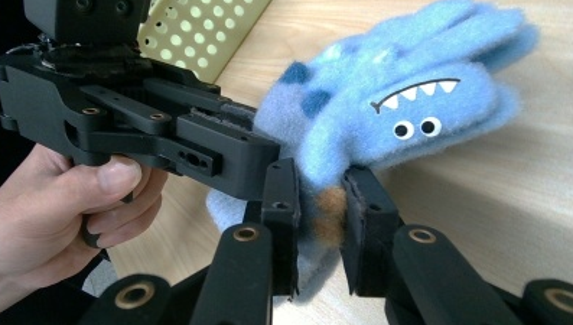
So how far is the spot at pixel column 360, row 168 from the spot at pixel column 62, row 178, in m? Number only. Answer: 0.14
depth from camera for the spot at pixel column 360, row 168
In m, please. Number only. Answer: 0.09
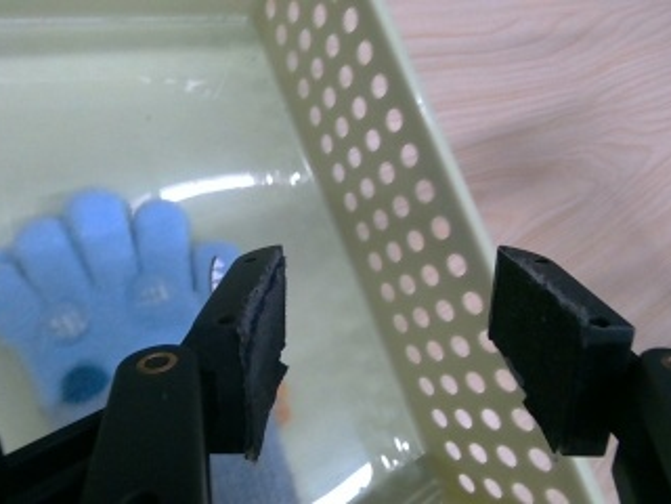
So how far is the spot at pixel column 258, row 200 from the spot at pixel column 250, row 118, in m? Number only. Answer: 0.04
depth from camera for the spot at pixel column 5, row 223
In m, please. Number only. Answer: 0.17
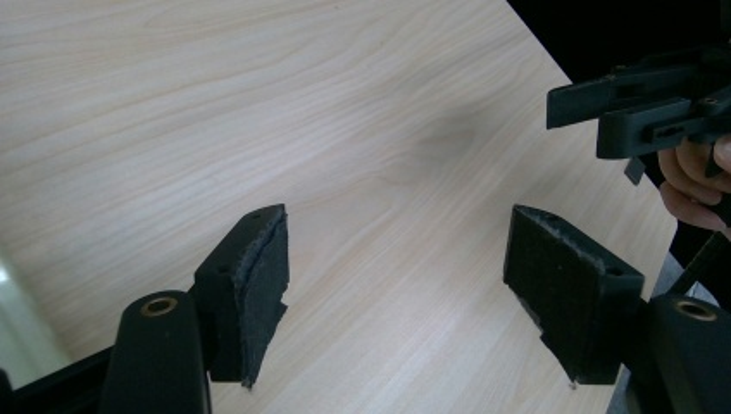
So how far is the spot at pixel column 483, row 219 from the spot at pixel column 357, row 88, in m? Number only. Answer: 0.15
depth from camera for the spot at pixel column 249, row 107
In m, please. Number only. Answer: 0.25
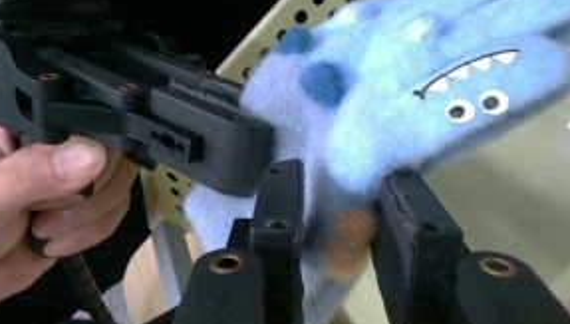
So how far is the spot at pixel column 205, row 191 from the spot at pixel column 543, row 42, in m? Number only. Answer: 0.11
depth from camera for the spot at pixel column 555, row 209
In m, please. Number only. Answer: 0.18
